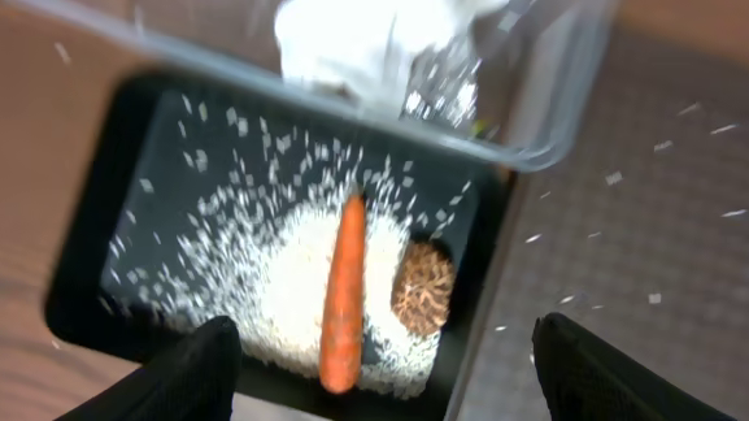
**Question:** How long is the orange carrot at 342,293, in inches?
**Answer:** 5.5

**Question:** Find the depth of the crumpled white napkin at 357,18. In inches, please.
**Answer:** 11.3

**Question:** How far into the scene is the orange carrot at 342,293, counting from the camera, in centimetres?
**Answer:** 29.1

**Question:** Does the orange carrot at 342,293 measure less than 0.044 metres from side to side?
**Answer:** Yes.

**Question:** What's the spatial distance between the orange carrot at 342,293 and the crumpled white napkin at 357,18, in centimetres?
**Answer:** 18.8

